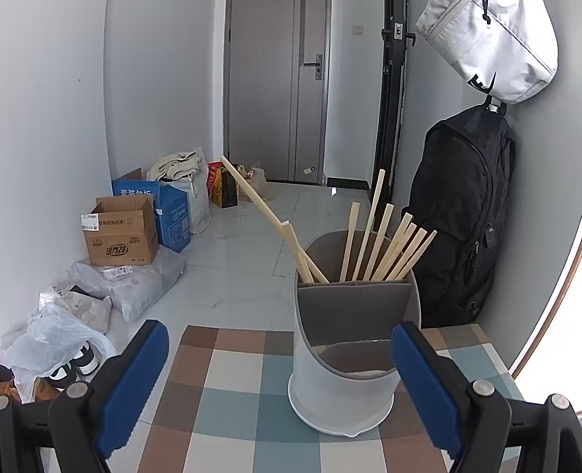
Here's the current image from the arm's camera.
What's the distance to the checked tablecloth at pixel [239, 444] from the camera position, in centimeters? 24.2 centimeters
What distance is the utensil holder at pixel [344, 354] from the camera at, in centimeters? 23.8 centimeters
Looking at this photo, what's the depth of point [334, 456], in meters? 0.236 meters
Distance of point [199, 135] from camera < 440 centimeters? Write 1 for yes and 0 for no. 1
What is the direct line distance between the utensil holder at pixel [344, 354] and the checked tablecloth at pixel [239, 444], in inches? 5.4 inches
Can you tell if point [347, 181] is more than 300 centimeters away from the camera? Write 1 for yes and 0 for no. 0
